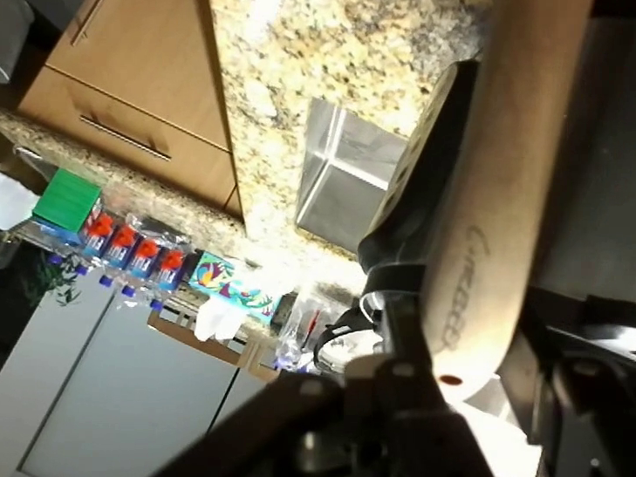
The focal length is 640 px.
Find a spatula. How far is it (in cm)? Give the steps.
Position in the image: (505, 170)
Opposite edges: (454, 167), (548, 189)
Span in the image = √((548 − 454)² + (189 − 167)²) = 97 px
Actual span ≈ 2.2 cm
Depth = focal length × actual span ÷ span in the image = 640 × 2.2 ÷ 97 = 14.5 cm
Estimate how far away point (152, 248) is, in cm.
166.6
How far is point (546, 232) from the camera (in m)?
0.27
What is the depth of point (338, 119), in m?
0.61
